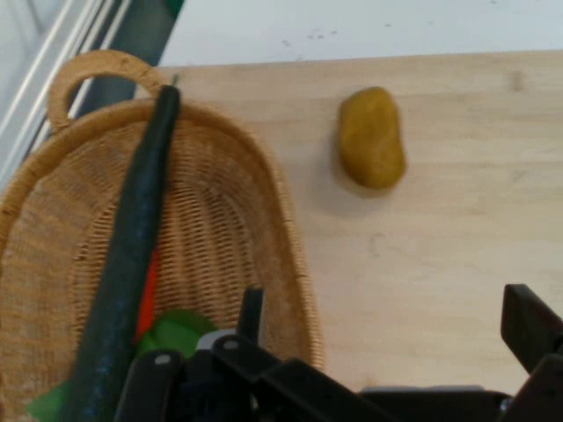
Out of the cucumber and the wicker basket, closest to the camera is the cucumber.
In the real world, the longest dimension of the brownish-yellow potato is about 3.4 inches.
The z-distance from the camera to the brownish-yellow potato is 17.3 inches.
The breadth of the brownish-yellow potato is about 2.0 inches.
